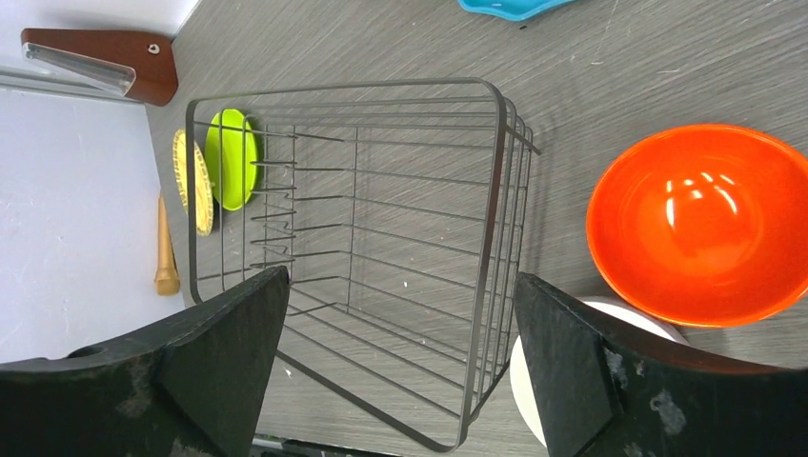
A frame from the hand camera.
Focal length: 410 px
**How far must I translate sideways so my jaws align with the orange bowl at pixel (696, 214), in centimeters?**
Just about 17.9 centimeters right.

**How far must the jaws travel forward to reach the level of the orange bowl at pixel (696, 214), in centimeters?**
Estimated 8.3 centimeters.

